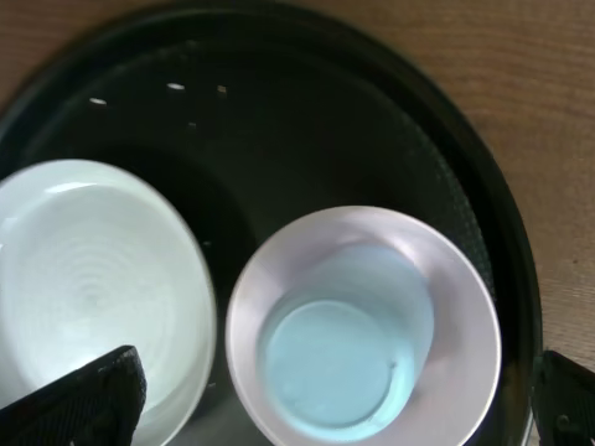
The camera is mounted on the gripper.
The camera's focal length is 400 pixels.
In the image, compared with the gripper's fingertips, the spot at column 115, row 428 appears lower.
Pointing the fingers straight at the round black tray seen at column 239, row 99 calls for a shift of 55 mm to the left and 38 mm up.
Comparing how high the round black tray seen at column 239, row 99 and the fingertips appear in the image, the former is higher.
